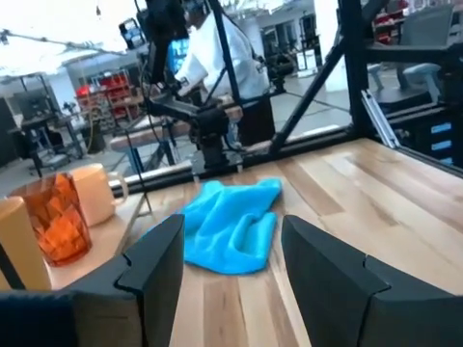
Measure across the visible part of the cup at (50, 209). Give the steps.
True span ≈ 13.3 cm
Edges: (39, 180), (71, 262)
Span in the image = √((71 - 39)² + (262 - 180)²) = 88 px
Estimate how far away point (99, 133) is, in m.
4.782
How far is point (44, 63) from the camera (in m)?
4.549
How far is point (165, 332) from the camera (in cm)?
8.3
